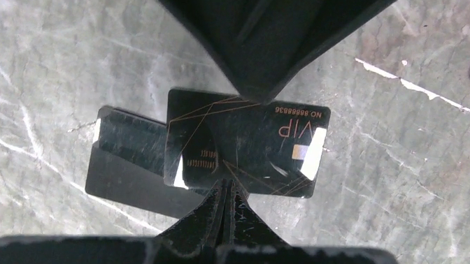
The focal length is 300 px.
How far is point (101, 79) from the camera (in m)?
0.151
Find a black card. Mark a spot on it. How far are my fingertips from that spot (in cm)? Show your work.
Where the fingertips would meet: at (229, 187), depth: about 14.9 cm
Black card: at (243, 141), depth: about 16.5 cm
Ahead = object depth - fingertip depth = 16.5 - 14.9 = 1.6 cm
Right of the fingertips: about 0.7 cm
Down from the fingertips: about -2.3 cm
Distance = sqrt(ahead^2 + right^2 + down^2) = sqrt(1.6^2 + 0.7^2 + (-2.3)^2) = 2.9 cm
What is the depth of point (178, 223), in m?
0.091
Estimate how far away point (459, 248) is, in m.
0.200
